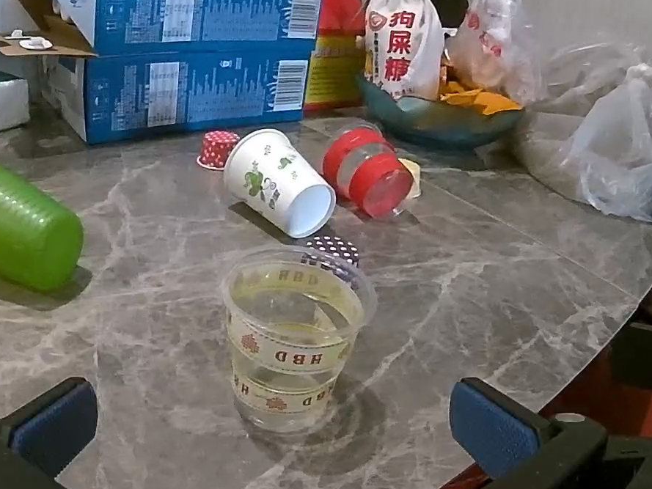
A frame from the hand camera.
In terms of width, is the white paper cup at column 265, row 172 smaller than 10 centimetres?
yep
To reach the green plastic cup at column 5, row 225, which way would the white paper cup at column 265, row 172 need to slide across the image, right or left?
left
